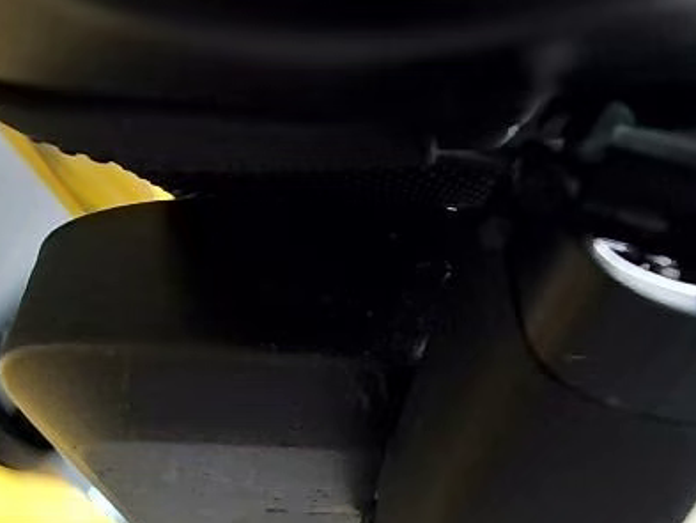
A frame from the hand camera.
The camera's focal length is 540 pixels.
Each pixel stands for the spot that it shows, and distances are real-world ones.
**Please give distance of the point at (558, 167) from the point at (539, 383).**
It comes to 2.5 centimetres.

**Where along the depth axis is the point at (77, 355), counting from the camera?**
Somewhere near 9.2 centimetres.

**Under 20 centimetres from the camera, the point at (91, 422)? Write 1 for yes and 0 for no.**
1

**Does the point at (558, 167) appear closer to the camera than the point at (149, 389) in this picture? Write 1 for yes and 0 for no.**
1

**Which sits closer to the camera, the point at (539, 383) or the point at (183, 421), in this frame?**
Pretty sure it's the point at (539, 383).

